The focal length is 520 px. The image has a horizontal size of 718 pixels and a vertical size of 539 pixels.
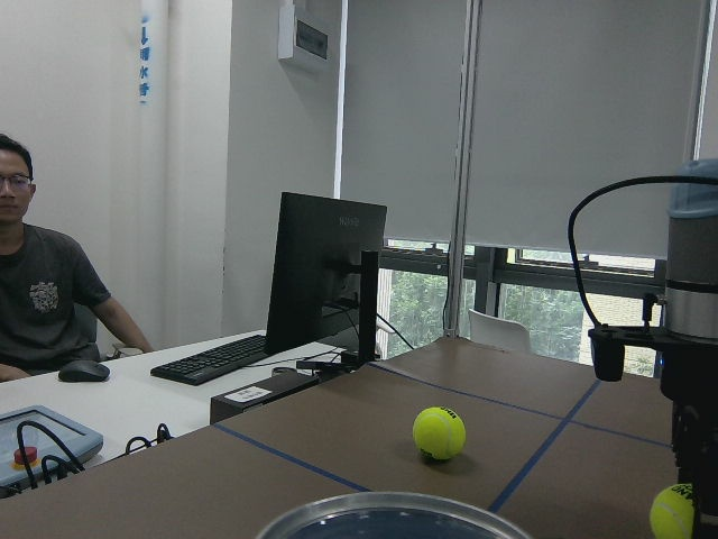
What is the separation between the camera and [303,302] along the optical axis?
108.4cm

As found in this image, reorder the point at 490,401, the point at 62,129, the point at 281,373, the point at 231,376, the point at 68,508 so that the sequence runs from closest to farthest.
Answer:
the point at 68,508, the point at 490,401, the point at 281,373, the point at 231,376, the point at 62,129

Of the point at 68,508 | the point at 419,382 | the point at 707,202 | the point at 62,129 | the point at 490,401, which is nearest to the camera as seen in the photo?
the point at 707,202

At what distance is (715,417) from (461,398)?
547 mm

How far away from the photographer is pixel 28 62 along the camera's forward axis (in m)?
2.192

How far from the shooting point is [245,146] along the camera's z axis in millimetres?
2391

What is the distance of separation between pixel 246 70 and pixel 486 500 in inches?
87.09

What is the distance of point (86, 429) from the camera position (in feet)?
2.858

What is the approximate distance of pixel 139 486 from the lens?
0.577m

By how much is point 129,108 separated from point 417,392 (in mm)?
2231

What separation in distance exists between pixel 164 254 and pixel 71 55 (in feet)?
3.186

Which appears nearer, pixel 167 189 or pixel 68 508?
pixel 68 508

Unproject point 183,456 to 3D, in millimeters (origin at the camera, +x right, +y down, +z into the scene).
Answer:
(-220, 231, 652)

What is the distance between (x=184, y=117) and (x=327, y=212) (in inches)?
63.40

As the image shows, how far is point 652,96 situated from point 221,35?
1.870m

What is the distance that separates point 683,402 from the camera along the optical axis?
0.408m

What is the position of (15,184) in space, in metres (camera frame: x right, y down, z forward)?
(-1.063, -0.269, 1.604)

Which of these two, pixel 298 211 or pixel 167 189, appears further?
pixel 167 189

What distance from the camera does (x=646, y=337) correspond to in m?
0.431

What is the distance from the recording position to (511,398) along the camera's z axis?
93.7cm

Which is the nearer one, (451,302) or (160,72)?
(451,302)

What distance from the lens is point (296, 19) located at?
98.41 inches

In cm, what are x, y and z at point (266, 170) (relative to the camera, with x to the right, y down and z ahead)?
(-44.6, -49.0, 251.1)
